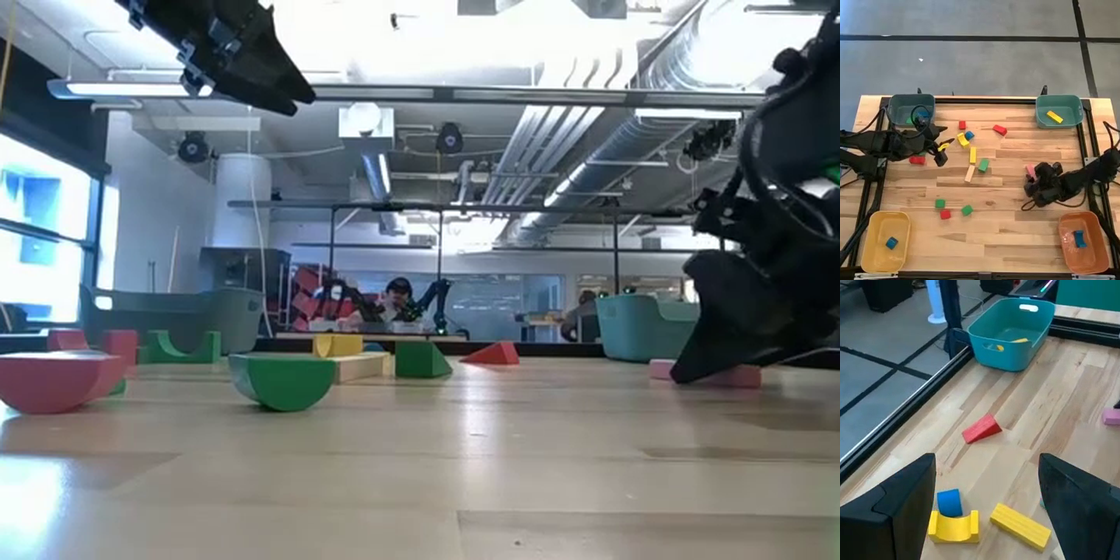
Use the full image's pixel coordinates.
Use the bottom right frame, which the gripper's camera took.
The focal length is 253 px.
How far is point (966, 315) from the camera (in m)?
2.730
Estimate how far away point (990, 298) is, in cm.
296.5
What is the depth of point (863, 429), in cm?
173.0
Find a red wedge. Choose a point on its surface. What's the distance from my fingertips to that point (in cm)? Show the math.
Where the fingertips would meet: pixel (990, 466), depth ≈ 11.0 cm
Red wedge: pixel (982, 429), depth ≈ 42.3 cm
Forward = object depth − fingertip depth = 42.3 − 11.0 = 31.3 cm
Right of the fingertips ≈ 1.5 cm
Down from the fingertips ≈ -0.7 cm
Straight-line distance = √(forward² + right² + down²) = √(31.3² + 1.5² + (-0.7)²) = 31.3 cm
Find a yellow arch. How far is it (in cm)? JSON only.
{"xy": [953, 525], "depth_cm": 31.9}
